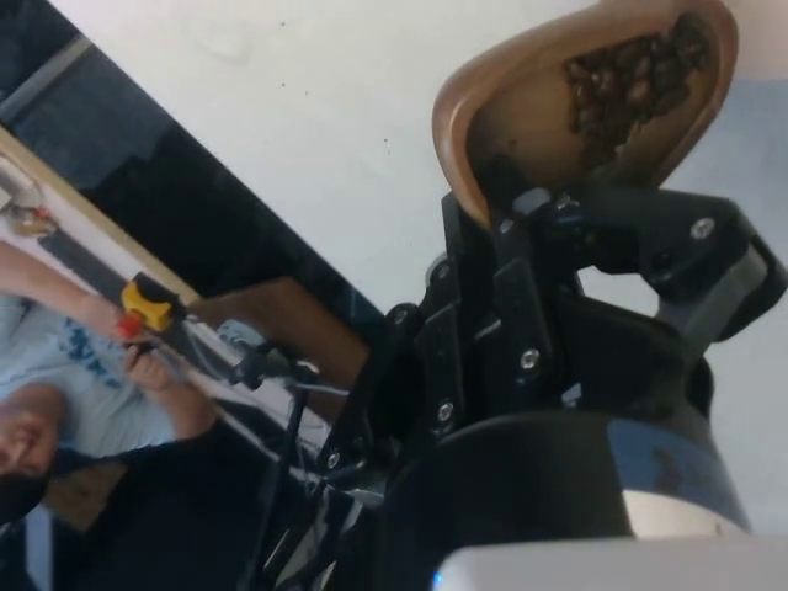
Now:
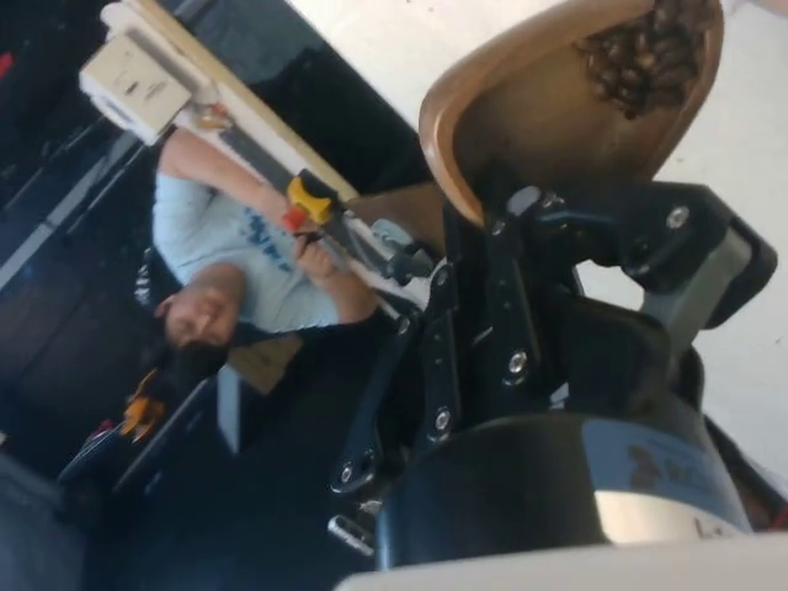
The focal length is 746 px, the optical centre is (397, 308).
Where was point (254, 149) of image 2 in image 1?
[80, 255]
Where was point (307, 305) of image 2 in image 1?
[138, 423]
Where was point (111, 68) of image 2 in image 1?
out of view
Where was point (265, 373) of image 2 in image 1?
[83, 508]
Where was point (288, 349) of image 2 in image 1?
[109, 477]
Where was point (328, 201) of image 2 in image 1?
[167, 305]
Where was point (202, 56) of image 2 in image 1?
[24, 157]
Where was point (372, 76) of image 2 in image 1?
[234, 165]
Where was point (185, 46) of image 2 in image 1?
[6, 147]
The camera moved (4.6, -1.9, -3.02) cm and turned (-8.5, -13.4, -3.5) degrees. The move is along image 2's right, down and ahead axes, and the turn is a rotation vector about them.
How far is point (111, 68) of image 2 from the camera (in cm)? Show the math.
In image 1: out of view, so can't triangulate
Depth ≈ 119.8 cm
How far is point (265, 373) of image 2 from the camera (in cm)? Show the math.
In image 1: (83, 508)
Lens distortion: small
Corrected for the turn = (83, 508) rotated by (8.5, 13.4, 3.5) degrees = (271, 371)
Shift in x = 271 - 265 = 6 px, too small to triangulate
Depth ≈ 349.1 cm
